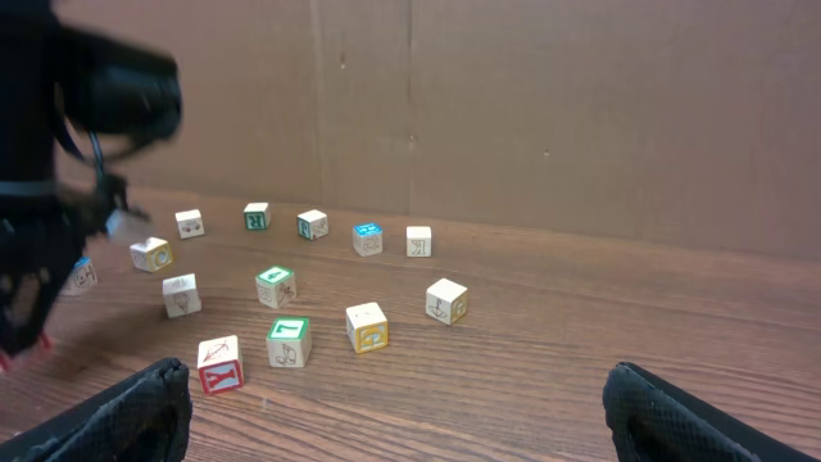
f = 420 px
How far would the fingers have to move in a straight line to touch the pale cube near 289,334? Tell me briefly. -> Close to 27.5 cm.
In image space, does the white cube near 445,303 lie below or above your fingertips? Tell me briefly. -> The white cube near 445,303 appears above the fingertips in the 2D image.
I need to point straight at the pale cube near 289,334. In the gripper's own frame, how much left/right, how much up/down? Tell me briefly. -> It's 9.9 cm left and 15.2 cm down.
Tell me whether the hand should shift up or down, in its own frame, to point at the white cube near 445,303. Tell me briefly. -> Move the gripper down.
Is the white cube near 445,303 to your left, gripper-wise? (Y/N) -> N
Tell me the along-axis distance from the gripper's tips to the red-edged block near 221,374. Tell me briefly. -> Around 17.2 cm forward.
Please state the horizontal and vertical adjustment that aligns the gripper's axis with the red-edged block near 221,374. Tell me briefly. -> The gripper should go 14.5 cm left and 16.4 cm down.
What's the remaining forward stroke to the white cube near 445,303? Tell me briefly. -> About 26.0 cm, forward only.
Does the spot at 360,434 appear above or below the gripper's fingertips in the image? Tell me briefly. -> In the image, the spot at 360,434 is below the gripper's fingertips.
